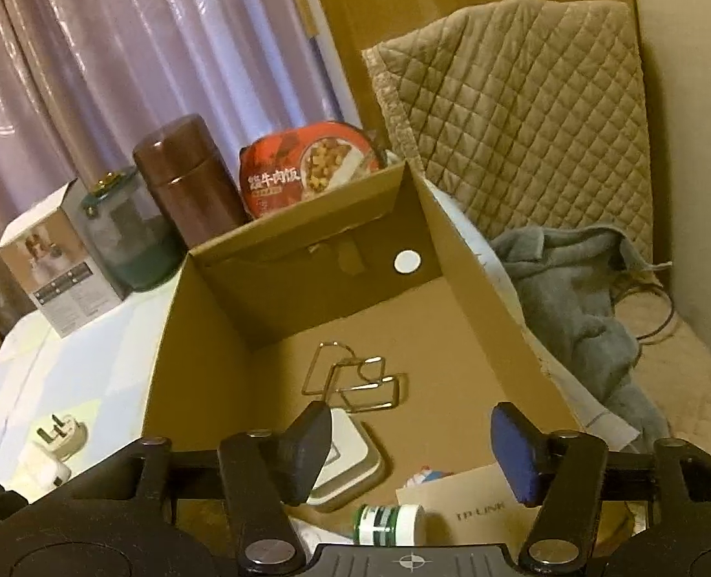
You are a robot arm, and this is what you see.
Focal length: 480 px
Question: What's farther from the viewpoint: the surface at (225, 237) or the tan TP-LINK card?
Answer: surface at (225, 237)

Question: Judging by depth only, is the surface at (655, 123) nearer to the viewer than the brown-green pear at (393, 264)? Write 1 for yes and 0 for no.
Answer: Brown-green pear not found

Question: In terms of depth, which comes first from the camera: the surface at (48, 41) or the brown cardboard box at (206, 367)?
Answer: brown cardboard box at (206, 367)

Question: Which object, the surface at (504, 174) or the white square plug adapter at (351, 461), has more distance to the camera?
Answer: surface at (504, 174)

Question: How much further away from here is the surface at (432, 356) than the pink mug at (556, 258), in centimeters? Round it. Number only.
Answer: Not found

